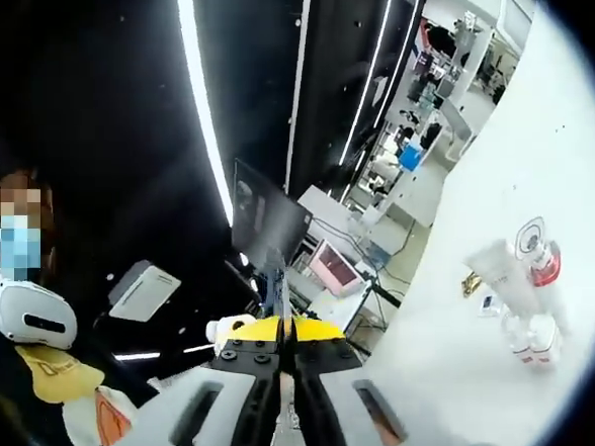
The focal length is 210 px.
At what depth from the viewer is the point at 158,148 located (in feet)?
5.38

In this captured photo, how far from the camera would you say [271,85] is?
2253mm

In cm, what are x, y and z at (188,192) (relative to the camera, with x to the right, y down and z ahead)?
(-130.0, -36.6, 231.3)

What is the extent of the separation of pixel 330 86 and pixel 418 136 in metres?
1.75

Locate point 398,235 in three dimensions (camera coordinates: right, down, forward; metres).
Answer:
(1.849, 0.222, 3.615)

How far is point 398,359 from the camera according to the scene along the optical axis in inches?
16.37

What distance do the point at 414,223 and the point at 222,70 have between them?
3.83 meters

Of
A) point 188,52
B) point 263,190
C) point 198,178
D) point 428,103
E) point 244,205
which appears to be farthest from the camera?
point 428,103

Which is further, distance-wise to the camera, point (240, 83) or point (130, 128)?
point (240, 83)

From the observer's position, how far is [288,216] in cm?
73.3

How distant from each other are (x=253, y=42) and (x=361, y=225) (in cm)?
343.5

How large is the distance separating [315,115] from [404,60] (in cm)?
370.2

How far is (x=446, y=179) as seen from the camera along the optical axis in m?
0.95

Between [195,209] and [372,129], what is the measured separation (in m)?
5.30

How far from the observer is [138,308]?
2162mm

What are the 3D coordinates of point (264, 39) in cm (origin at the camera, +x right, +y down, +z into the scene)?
(-32.4, -199.2, 166.4)

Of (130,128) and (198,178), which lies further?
(198,178)

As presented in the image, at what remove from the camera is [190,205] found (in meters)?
2.46

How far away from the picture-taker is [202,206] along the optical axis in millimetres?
2661

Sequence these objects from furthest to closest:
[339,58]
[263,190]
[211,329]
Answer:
1. [339,58]
2. [263,190]
3. [211,329]

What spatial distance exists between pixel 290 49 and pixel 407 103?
4.00 meters

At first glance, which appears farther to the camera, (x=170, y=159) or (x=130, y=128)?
(x=170, y=159)

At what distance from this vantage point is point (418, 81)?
12.411 feet
